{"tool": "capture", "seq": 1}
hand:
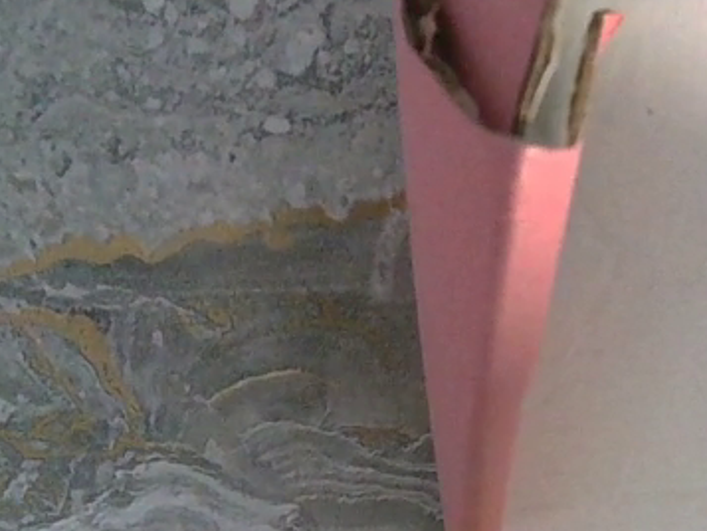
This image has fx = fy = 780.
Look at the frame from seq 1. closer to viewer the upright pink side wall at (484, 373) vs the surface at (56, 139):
The upright pink side wall at (484, 373)
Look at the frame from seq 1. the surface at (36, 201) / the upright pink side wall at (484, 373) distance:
2.7 in
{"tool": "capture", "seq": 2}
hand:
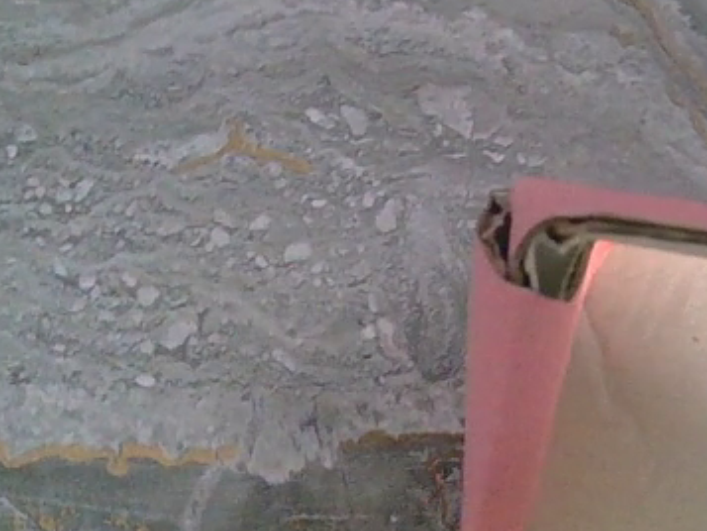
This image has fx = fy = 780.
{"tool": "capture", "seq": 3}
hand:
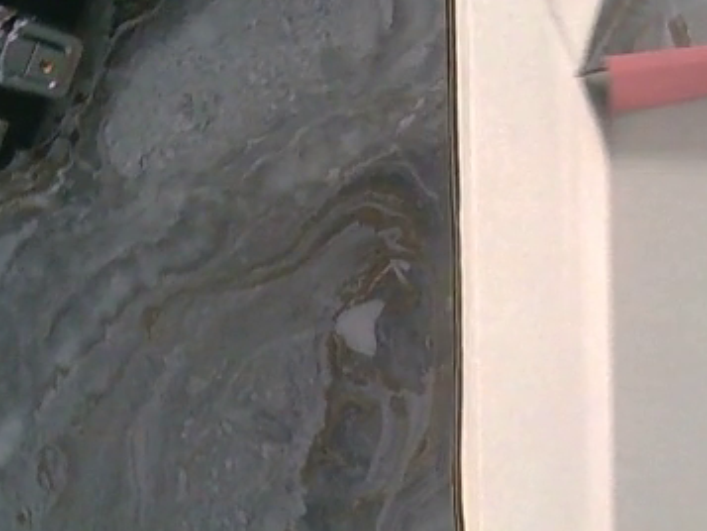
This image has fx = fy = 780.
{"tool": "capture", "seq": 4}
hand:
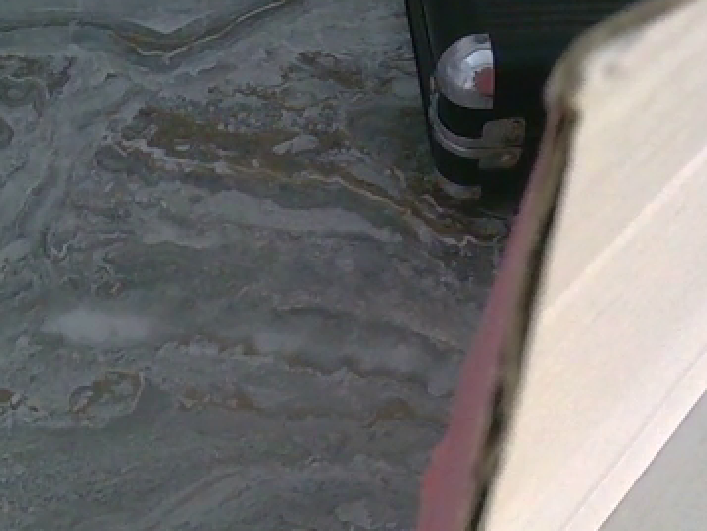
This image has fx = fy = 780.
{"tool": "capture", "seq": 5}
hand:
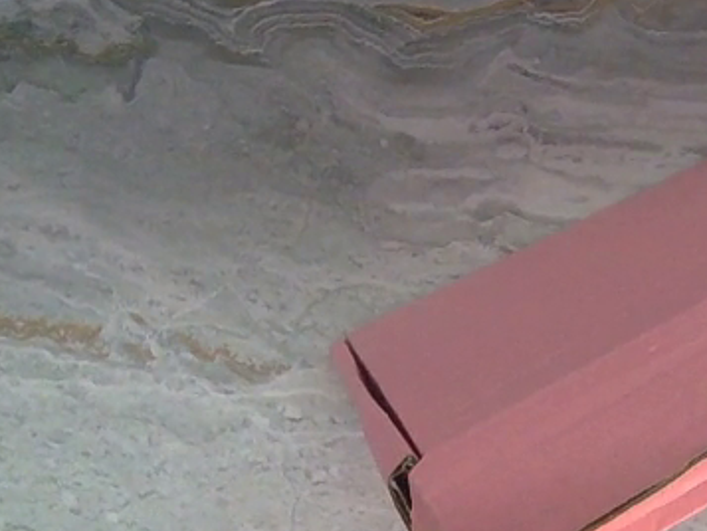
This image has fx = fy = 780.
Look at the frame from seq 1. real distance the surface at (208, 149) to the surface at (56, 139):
0.7 in
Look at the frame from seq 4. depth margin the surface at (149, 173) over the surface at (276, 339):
1.7 in
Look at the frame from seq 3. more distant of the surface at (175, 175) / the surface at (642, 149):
The surface at (175, 175)
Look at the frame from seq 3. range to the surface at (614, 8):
10.2 in
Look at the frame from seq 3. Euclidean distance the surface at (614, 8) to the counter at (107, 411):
10.0 in
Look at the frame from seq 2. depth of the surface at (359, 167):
5.2 in
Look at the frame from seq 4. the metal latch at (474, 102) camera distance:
9.1 in
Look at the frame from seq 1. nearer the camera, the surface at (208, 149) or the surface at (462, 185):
The surface at (462, 185)
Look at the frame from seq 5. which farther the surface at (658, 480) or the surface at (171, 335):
The surface at (171, 335)
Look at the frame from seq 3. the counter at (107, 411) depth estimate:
13.4 in
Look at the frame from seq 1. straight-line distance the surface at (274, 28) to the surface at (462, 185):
1.6 in
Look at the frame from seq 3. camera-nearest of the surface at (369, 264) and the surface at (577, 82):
The surface at (577, 82)
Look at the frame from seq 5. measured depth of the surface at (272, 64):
9.3 in
